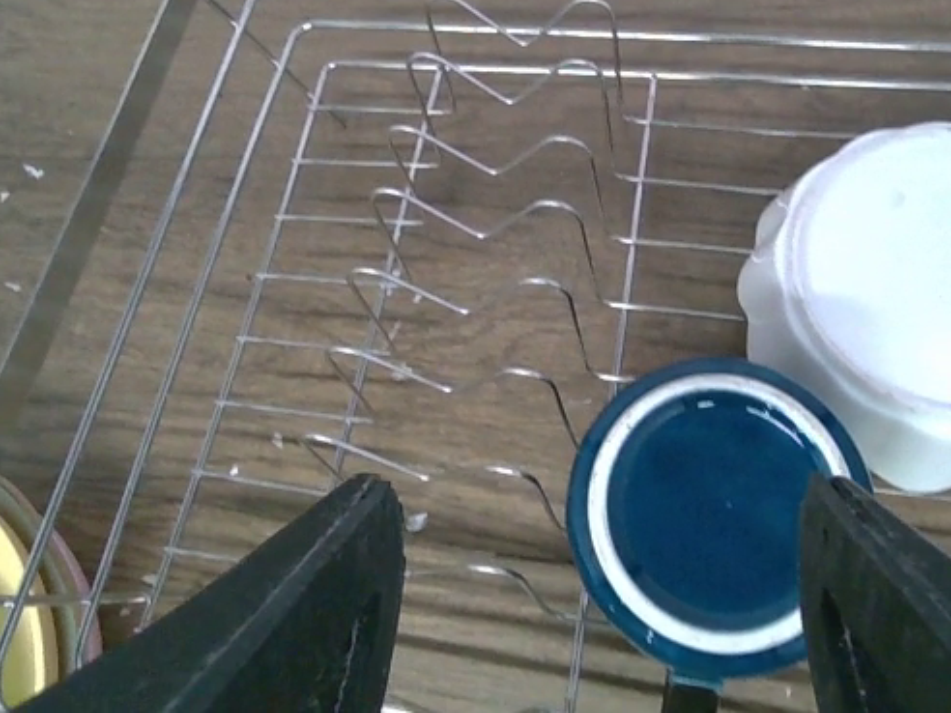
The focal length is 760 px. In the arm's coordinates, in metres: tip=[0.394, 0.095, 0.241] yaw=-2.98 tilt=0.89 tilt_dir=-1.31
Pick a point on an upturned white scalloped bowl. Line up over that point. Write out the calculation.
Upturned white scalloped bowl: pixel (950, 296)
Spot straight below the gripper: (651, 565)
Gap right in the image ~ 0.103 m
Gap up in the image ~ 0.087 m
Image right, in the arm's axes = (cos(yaw), sin(yaw)) = (cos(-2.98), sin(-2.98)) = (-0.987, -0.161)
Image up, in the arm's axes = (-sin(yaw), cos(yaw)) = (0.161, -0.987)
Move = gap right * image right + gap up * image up = 0.103 * (-0.987, -0.161) + 0.087 * (0.161, -0.987) = (-0.088, -0.102) m
Goal = tip + move = (0.394, 0.095) + (-0.088, -0.102) = (0.306, -0.007) m
Length of the move = sqrt((-0.088)**2 + (-0.102)**2) = 0.135 m
Lined up before the move (within 0.02 m)? 0.135 >= 0.02, so no
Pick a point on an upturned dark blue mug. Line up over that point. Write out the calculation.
Upturned dark blue mug: pixel (718, 516)
Spot straight below the gripper: (651, 565)
Gap right in the image ~ 0.018 m
Gap up in the image ~ 0.012 m
Image right, in the arm's axes = (cos(yaw), sin(yaw)) = (cos(-2.98), sin(-2.98)) = (-0.987, -0.161)
Image up, in the arm's axes = (-sin(yaw), cos(yaw)) = (0.161, -0.987)
Move = gap right * image right + gap up * image up = 0.018 * (-0.987, -0.161) + 0.012 * (0.161, -0.987) = (-0.016, -0.015) m
Goal = tip + move = (0.394, 0.095) + (-0.016, -0.015) = (0.378, 0.080) m
Length of the move = sqrt((-0.016)**2 + (-0.015)**2) = 0.022 m
Lined up before the move (within 0.02 m)? 0.022 >= 0.02, so no
